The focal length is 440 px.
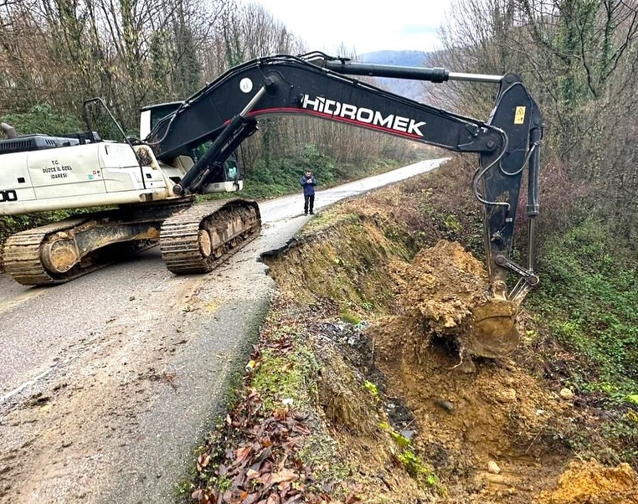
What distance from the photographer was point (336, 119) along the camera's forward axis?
6878mm

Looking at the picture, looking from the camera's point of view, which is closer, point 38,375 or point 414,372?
point 38,375

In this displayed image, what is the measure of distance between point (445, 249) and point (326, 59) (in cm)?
721

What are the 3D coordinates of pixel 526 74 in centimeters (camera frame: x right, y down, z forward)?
(829, -695, 1743)

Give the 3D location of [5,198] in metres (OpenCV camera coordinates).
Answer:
(-5.29, -0.85, 8.01)

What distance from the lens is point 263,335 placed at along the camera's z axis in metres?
5.17

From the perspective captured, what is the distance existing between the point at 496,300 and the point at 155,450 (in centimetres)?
483

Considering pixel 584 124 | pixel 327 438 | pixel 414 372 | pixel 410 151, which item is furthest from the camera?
pixel 410 151

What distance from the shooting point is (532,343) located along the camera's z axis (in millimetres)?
8208

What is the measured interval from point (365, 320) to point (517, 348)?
2608 mm

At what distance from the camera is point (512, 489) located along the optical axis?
4796 mm

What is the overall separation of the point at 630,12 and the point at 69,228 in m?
19.1

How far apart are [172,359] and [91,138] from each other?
5748 mm

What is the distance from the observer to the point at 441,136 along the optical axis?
666 cm

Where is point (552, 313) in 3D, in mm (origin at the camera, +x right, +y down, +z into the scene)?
(5657, 1504, 10059)

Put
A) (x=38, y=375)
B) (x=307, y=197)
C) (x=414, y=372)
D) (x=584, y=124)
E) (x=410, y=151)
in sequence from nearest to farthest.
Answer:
(x=38, y=375) → (x=414, y=372) → (x=307, y=197) → (x=584, y=124) → (x=410, y=151)

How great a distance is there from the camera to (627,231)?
45.0 ft

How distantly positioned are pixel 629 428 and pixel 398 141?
154 feet

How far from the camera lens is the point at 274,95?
24.0 ft

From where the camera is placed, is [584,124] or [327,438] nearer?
[327,438]

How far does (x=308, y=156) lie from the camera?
96.5 ft

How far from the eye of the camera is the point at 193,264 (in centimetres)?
714

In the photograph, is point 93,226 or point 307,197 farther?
point 307,197
